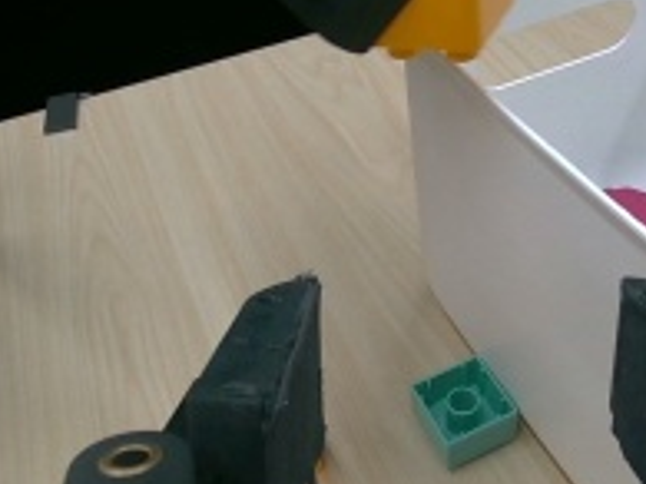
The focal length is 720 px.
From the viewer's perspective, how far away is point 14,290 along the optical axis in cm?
38.9

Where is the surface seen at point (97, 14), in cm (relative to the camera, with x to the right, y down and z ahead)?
(-26.4, -26.9, 90.8)

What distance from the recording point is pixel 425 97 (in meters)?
0.245

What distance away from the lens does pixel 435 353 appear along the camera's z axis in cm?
31.9

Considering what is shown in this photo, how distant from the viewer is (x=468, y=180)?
23.6 cm

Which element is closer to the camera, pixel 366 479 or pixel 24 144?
pixel 366 479

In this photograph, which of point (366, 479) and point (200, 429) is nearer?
point (200, 429)

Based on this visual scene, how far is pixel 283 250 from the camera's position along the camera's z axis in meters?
0.384

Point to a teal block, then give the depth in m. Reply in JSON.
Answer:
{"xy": [462, 406], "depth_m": 0.282}

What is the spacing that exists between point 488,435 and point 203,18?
31.36 inches

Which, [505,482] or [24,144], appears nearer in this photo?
[505,482]

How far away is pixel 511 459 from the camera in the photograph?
275 millimetres

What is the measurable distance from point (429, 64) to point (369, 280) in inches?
5.94

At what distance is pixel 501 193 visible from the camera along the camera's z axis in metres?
0.213

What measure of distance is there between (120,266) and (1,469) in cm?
11.9

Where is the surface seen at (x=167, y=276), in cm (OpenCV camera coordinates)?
(-7.9, 1.8, 38.1)

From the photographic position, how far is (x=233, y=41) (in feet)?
3.220

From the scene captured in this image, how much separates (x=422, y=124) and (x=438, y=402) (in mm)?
113

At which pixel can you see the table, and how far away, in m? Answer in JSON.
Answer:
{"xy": [154, 220], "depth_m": 0.417}
